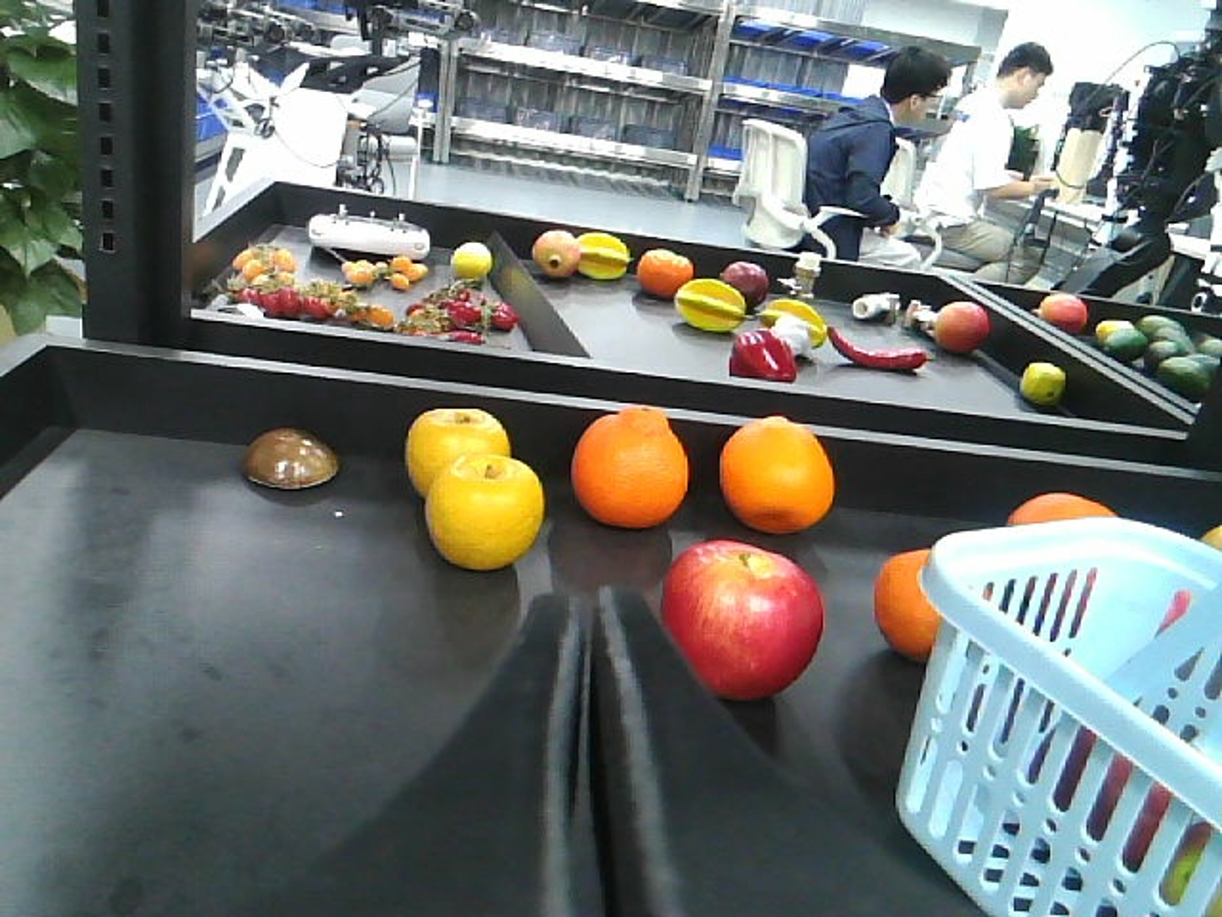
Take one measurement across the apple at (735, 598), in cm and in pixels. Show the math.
Real size ≈ 9.6 cm
Opposite edges: (699, 543), (791, 681)
Size in pixels = √((791 − 699)² + (681 − 543)²) = 166 px
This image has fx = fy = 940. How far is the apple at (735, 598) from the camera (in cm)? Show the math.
Depth = focal length × real size ÷ size in pixels = 940 × 9.6 ÷ 166 = 54.4 cm
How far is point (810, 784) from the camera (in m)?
0.52
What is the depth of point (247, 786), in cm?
44.4
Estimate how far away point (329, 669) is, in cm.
53.5
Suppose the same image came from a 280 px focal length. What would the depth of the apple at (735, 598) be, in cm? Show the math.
Depth = focal length × real size ÷ size in pixels = 280 × 9.6 ÷ 166 = 16.2 cm
